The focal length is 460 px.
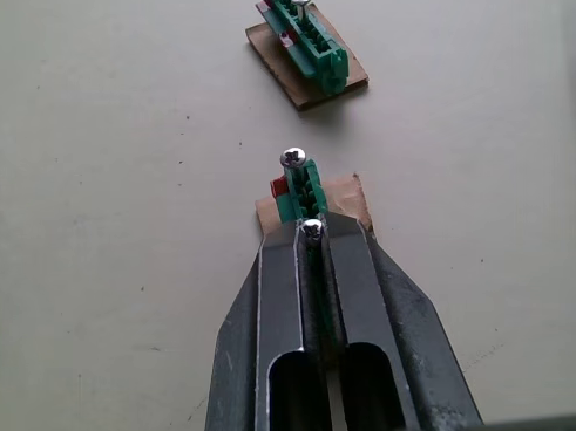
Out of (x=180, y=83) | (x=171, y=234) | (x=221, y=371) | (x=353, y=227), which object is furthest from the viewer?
(x=180, y=83)

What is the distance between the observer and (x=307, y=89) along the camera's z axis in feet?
0.45

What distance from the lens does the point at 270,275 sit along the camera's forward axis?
8.2cm

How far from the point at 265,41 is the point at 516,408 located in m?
0.12

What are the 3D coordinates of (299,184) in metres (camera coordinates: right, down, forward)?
(0.003, -0.007, 0.100)

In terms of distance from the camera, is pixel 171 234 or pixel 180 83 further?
pixel 180 83

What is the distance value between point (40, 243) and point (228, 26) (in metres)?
0.09

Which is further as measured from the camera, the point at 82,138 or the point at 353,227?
the point at 82,138

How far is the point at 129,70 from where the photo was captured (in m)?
0.15

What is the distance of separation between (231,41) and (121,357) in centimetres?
10.3

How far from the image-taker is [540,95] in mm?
130

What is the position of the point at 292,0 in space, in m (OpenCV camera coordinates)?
(0.001, -0.063, 0.133)

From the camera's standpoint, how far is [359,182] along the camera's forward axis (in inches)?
4.71

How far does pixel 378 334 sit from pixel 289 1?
11.0 cm

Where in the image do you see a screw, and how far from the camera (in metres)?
(311,228), 0.101 metres

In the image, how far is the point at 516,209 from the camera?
113 mm

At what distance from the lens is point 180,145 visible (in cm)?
13.2

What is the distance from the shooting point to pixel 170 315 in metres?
0.11
